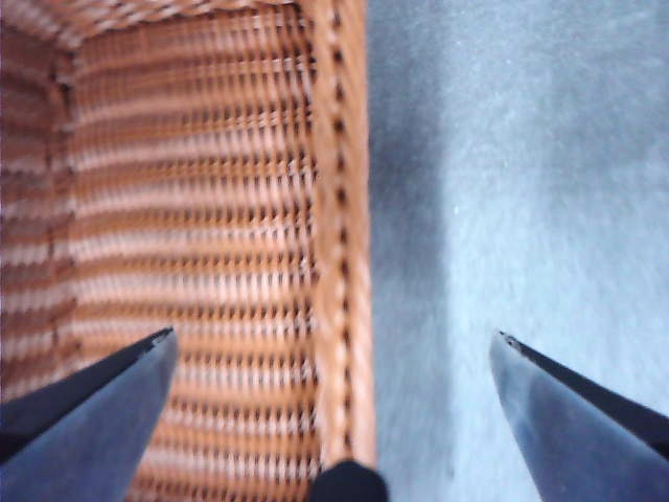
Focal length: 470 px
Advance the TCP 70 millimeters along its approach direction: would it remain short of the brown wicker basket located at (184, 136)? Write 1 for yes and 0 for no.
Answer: 1
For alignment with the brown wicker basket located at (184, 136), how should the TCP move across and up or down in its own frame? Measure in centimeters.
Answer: It's 7.2 centimeters to the left and 4.3 centimeters up in the gripper's frame.
